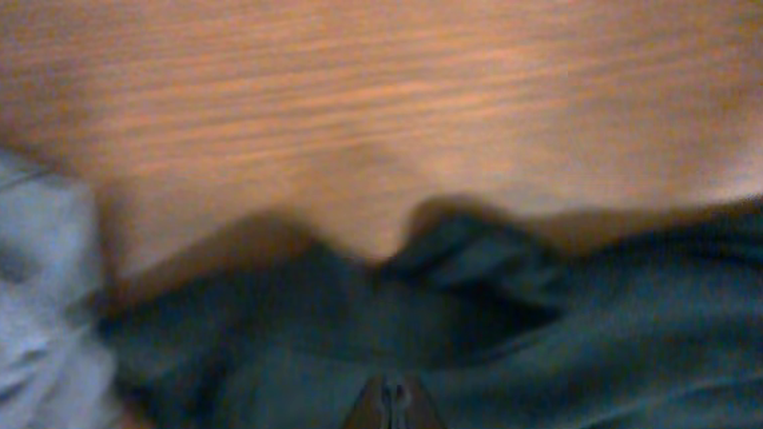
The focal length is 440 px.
Euclidean distance, fingertips → the grey garment at (44, 409)?
16.7 cm
How far do the arm's fingertips sit from the black cloth at (624, 360)?
15.8 cm
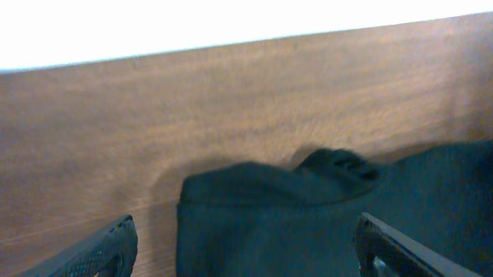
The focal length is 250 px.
Euclidean distance, fingertips → the dark cloth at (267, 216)?
9.8 cm
